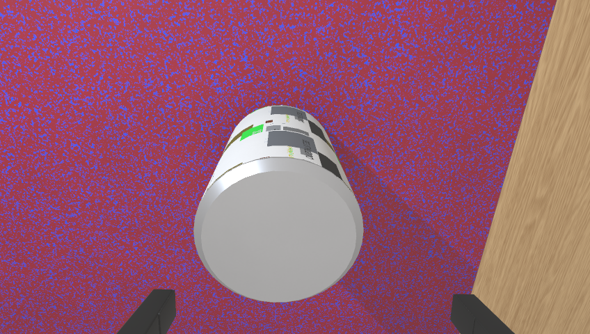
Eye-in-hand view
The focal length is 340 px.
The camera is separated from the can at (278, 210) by 13.9 cm.
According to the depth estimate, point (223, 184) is 13.5 cm from the camera.
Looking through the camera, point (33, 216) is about 25.7 cm away.
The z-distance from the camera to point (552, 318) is 160.2 cm.
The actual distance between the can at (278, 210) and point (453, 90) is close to 16.6 cm.
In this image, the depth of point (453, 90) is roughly 23.4 cm.
